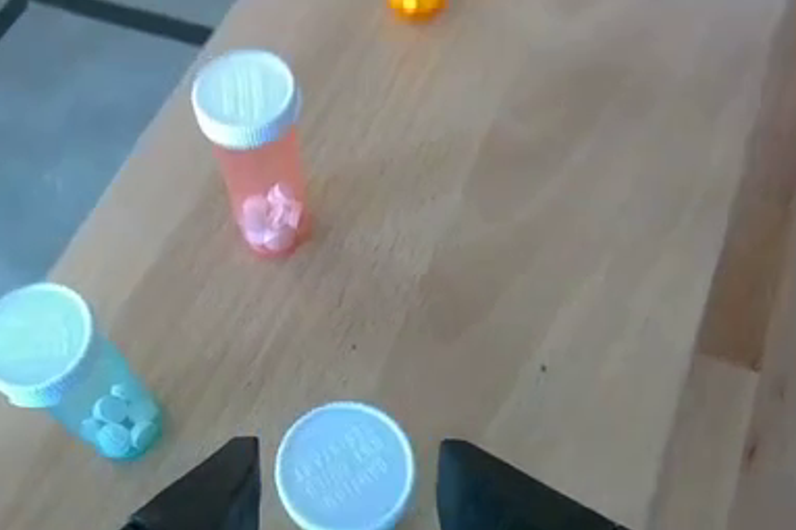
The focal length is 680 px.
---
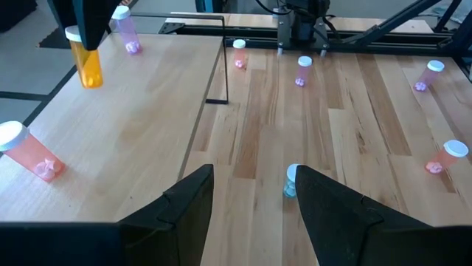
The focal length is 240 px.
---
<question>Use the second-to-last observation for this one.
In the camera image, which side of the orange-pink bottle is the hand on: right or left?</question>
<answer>Right.</answer>
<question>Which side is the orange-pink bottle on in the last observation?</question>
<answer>Left.</answer>
